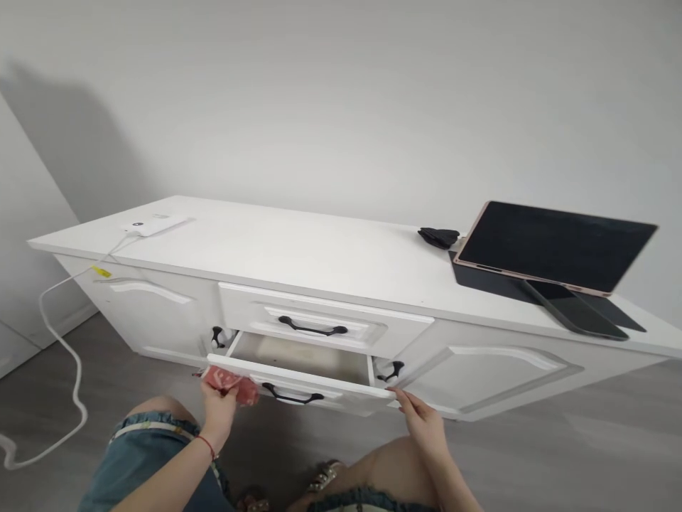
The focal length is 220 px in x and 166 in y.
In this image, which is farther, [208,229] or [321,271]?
[208,229]

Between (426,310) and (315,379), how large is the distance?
291mm

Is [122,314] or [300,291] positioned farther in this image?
[122,314]

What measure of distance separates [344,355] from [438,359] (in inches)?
9.76

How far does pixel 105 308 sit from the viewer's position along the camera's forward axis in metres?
0.494

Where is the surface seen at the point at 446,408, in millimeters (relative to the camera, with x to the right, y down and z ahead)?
(307, 612, 755)

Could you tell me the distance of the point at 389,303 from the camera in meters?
0.401

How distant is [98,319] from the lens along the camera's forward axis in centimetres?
84.0

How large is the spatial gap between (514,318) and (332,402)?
1.442 feet

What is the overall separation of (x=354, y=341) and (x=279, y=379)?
19.8cm

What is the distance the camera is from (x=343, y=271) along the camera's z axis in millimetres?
451

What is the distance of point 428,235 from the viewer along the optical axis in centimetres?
69.0

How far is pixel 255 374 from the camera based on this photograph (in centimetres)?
45.3

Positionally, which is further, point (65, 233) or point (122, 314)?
point (122, 314)

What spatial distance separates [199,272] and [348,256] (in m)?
0.316

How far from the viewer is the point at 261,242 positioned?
0.508m

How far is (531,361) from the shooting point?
539 mm

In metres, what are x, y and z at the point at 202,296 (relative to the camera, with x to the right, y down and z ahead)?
(-0.299, 0.119, 0.427)

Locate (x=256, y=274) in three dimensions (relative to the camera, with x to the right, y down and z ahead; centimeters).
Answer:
(-15.3, 4.6, 37.7)

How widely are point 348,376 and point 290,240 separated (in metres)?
0.524

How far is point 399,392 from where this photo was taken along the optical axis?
17.77 inches
